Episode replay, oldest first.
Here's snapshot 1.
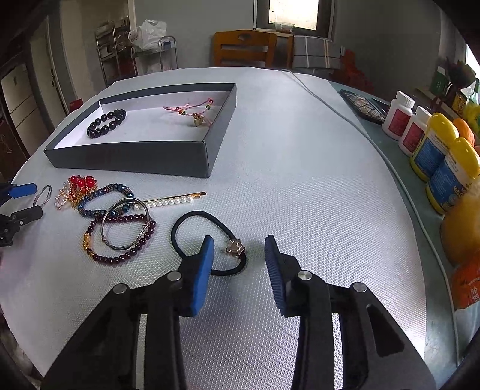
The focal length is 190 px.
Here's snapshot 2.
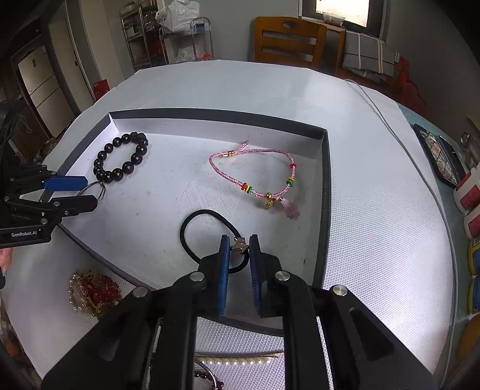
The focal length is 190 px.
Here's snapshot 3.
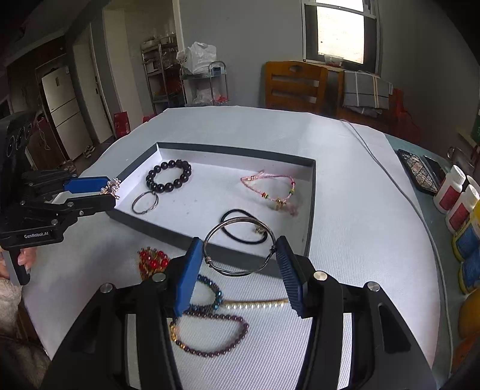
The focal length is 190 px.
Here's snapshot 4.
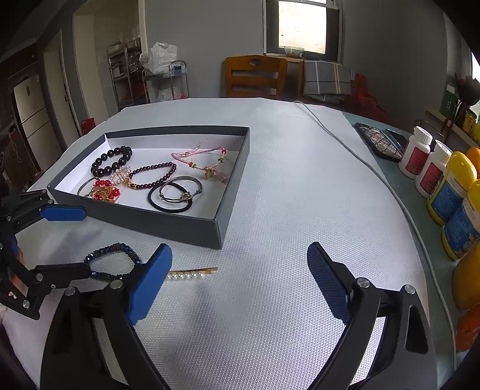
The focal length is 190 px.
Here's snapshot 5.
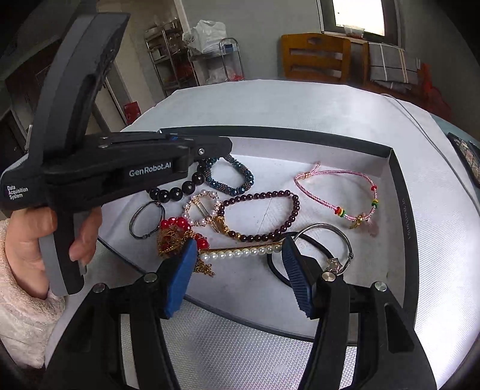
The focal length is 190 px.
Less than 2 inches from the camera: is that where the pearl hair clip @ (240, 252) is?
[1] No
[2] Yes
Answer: [1] No
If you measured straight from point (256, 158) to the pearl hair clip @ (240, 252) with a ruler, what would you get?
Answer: 5 inches
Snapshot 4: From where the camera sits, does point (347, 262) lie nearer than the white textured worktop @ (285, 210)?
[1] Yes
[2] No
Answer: [1] Yes
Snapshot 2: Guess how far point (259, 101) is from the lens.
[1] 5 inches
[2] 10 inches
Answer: [2] 10 inches
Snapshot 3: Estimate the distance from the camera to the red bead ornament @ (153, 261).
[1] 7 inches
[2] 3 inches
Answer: [1] 7 inches
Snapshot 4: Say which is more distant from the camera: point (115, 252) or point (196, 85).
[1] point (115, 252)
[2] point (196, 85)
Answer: [2] point (196, 85)
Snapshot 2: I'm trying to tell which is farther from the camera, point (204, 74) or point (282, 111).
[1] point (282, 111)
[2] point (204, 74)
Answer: [2] point (204, 74)
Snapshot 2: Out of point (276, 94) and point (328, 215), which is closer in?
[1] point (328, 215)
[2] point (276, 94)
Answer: [1] point (328, 215)
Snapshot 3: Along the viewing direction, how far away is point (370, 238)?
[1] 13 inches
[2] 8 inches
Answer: [2] 8 inches
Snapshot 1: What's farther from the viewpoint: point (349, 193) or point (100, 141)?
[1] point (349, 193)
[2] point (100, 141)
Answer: [2] point (100, 141)
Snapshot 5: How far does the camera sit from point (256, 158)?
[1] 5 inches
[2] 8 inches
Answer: [2] 8 inches
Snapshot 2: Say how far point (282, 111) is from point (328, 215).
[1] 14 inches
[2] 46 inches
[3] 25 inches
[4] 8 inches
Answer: [4] 8 inches
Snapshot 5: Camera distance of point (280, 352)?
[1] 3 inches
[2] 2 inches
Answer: [1] 3 inches
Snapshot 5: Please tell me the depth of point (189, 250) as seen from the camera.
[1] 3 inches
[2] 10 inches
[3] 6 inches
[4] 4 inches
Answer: [4] 4 inches
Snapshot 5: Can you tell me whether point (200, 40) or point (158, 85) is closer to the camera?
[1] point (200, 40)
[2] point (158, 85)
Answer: [1] point (200, 40)
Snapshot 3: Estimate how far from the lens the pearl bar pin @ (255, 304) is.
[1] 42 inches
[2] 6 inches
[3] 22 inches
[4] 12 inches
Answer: [2] 6 inches
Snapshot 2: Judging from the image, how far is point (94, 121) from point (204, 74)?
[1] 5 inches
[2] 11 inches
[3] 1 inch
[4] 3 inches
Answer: [2] 11 inches
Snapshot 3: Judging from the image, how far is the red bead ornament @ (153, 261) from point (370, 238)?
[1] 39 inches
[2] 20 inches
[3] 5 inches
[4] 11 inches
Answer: [4] 11 inches
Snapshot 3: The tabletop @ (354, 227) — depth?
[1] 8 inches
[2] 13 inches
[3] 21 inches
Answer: [1] 8 inches
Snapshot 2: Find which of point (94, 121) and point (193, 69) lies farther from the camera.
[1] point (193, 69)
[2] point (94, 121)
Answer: [1] point (193, 69)
